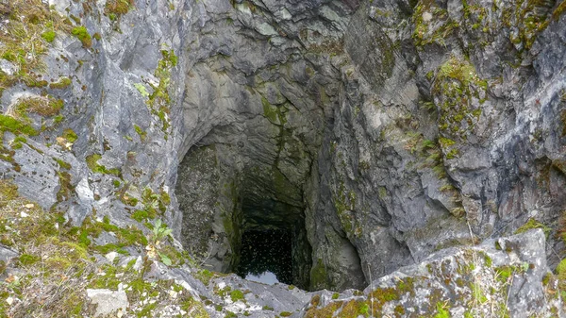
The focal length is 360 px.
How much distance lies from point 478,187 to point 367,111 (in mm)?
3874

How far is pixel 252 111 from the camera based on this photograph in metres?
14.3

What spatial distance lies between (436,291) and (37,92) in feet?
20.1

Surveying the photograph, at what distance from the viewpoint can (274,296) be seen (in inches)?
246

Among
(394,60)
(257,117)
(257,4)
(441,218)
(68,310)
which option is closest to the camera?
(68,310)

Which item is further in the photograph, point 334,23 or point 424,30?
point 334,23

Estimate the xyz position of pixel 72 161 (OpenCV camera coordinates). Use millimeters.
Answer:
(-3232, 43, 5516)

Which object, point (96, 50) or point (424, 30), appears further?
point (424, 30)

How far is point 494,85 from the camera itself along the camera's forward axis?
7.39 metres

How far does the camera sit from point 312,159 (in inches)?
595

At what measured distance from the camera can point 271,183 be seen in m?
16.8

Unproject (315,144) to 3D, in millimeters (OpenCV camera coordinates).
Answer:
(1317, -572, 14555)

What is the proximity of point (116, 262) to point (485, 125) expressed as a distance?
730 centimetres

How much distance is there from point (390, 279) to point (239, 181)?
12635 millimetres

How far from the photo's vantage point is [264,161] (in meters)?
16.1

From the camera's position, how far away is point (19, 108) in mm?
5172

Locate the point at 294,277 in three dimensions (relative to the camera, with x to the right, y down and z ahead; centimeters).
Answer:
(56, 565, 1709)

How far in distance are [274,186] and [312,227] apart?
9.75 ft

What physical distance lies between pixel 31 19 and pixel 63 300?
4354 millimetres

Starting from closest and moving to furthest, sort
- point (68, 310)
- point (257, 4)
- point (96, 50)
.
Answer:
1. point (68, 310)
2. point (96, 50)
3. point (257, 4)

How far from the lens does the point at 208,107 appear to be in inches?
516

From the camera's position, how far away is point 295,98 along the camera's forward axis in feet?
45.1

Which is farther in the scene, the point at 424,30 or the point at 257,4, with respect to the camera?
the point at 257,4
